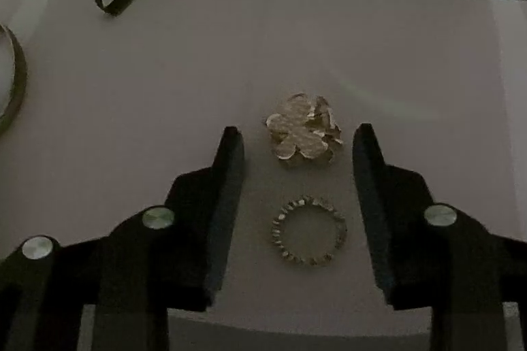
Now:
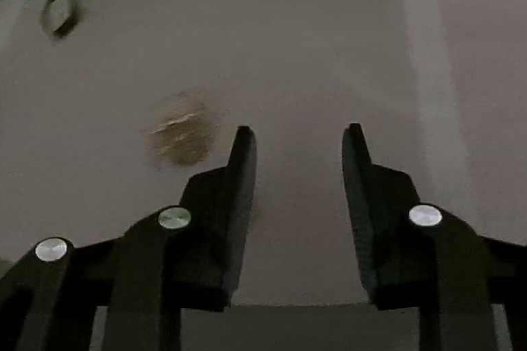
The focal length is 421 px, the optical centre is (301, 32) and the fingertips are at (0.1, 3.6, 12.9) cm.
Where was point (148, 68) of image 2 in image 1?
[222, 61]
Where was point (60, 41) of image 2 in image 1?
[112, 19]
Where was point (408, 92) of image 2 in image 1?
[499, 112]
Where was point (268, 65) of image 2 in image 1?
[357, 71]
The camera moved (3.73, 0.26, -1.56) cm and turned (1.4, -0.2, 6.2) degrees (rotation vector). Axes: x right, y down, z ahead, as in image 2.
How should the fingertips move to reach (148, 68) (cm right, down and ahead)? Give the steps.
In image 1: (222, 61)
Lens distortion: too large to triangulate
Depth by eye ~ 16.6 cm
Right of the camera ~ -6.3 cm
Down from the camera ~ 1.5 cm
From the fingertips = (right, down, depth) - fingertips = (-6.3, 1.5, 16.6) - (0.1, 3.6, 12.9) = (-6.4, -2.1, 3.7) cm
Would the fingertips close on that exact spot? no
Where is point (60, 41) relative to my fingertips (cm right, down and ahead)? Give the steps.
In image 1: (112, 19)
Lens distortion: too large to triangulate
Depth by eye ~ 17.5 cm
Right of the camera ~ -11.4 cm
Down from the camera ~ 0.5 cm
From the fingertips = (right, down, depth) - fingertips = (-11.4, 0.5, 17.5) - (0.1, 3.6, 12.9) = (-11.5, -3.1, 4.6) cm
Would the fingertips close on that exact spot? no
